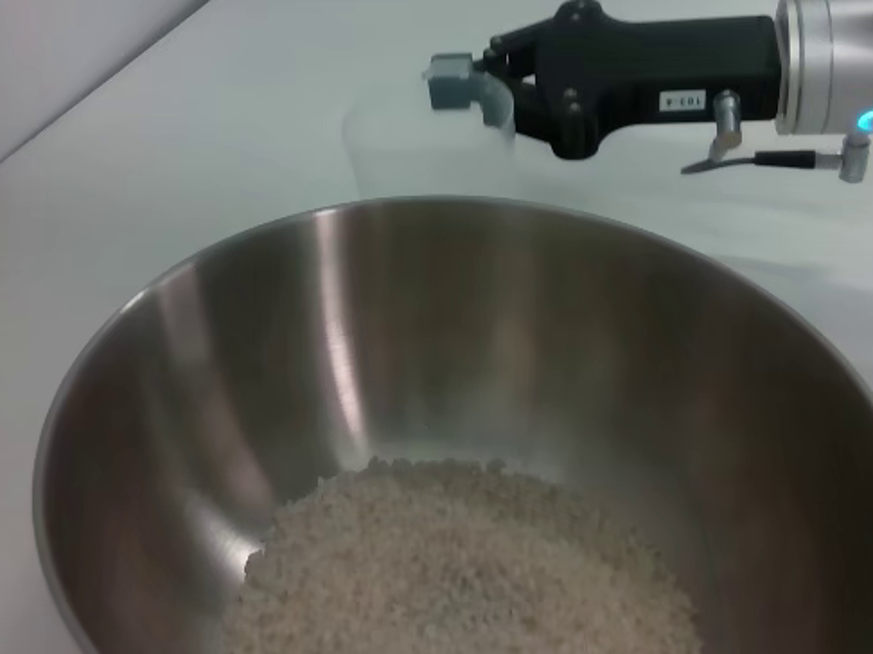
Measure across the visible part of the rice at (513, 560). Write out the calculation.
Real span ≈ 13.1 cm
Edges: (250, 560), (660, 560)
Span in pixels = 660 - 250 = 410 px
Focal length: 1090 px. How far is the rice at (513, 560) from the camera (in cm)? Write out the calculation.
Distance from the camera = focal length * real span / span in pixels = 1090 * 13.1 / 410 = 34.8 cm
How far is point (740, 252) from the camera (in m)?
0.495
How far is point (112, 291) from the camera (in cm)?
48.5
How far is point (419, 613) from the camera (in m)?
0.341
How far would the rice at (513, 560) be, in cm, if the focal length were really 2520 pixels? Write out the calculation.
Distance from the camera = focal length * real span / span in pixels = 2520 * 13.1 / 410 = 80.5 cm
